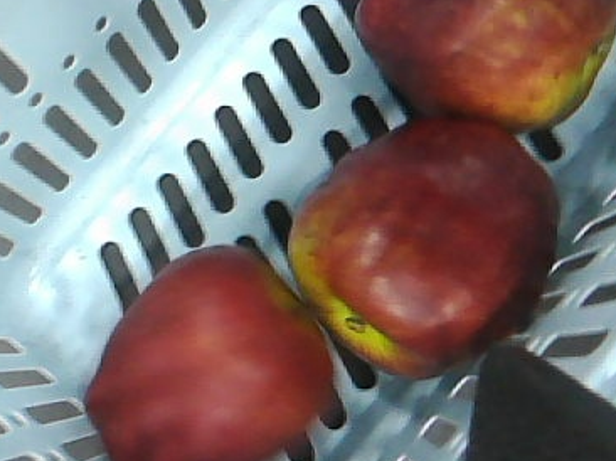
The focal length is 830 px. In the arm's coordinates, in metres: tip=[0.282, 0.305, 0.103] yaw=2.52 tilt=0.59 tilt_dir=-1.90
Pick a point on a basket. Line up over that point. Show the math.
Basket: pixel (91, 68)
Where the gripper would land: (263, 386)
Gap right in the image ≈ -0.057 m
Gap up in the image ≈ 0.104 m
Image right, in the arm's axes = (cos(yaw), sin(yaw)) = (cos(2.52), sin(2.52)) = (-0.813, 0.582)
Image up, in the arm's axes = (-sin(yaw), cos(yaw)) = (-0.582, -0.813)
Move = gap right * image right + gap up * image up = -0.057 * (-0.813, 0.582) + 0.104 * (-0.582, -0.813) = (-0.014, -0.118) m
New position = tip + move = (0.282, 0.305) + (-0.014, -0.118) = (0.268, 0.187) m
Distance to move = sqrt((-0.014)^2 + (-0.118)^2) = 0.119 m
Lined up to begin with (within 0.02 m)? 0.119 >= 0.02, so no
